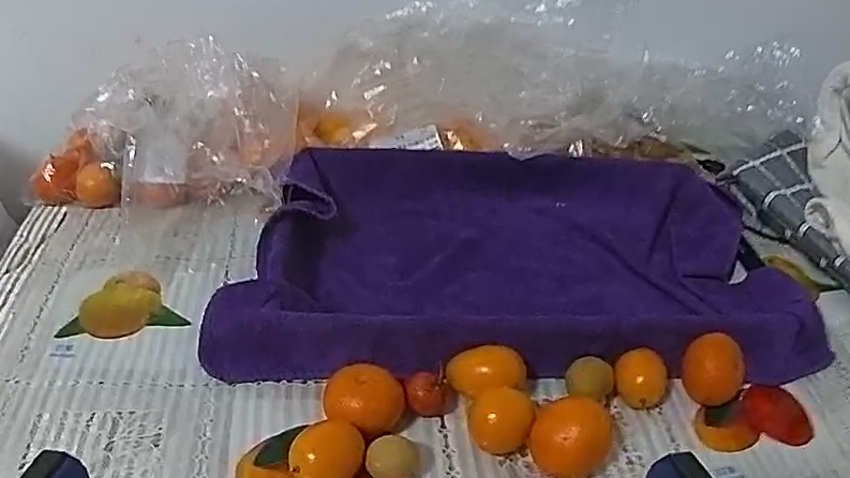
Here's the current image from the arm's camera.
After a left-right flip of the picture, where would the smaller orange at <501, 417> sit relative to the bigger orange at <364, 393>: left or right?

left

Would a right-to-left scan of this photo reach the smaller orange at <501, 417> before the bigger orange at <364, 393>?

yes

